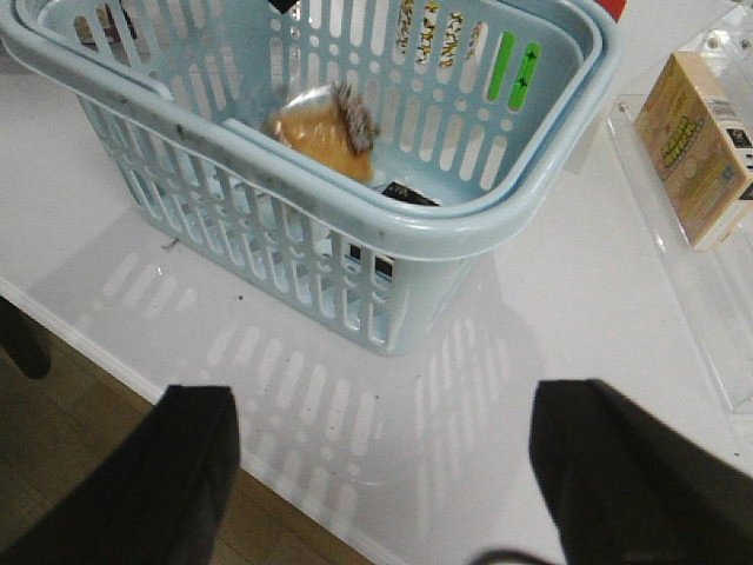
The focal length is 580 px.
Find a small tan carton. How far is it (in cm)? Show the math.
Pixel: (706, 146)
Edge pixels: (654, 168), (745, 126)
Size in the image = sqrt((745 - 654)^2 + (168 - 126)^2) = 100 px
Physical size ≈ 8.6 cm
Depth = focal length * physical size / size in the image = 580 * 8.6 / 100 = 49.9 cm
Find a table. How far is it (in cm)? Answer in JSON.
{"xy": [494, 341], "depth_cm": 42.4}
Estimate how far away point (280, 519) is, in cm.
105.4
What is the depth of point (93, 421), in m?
1.136
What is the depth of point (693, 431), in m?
0.395
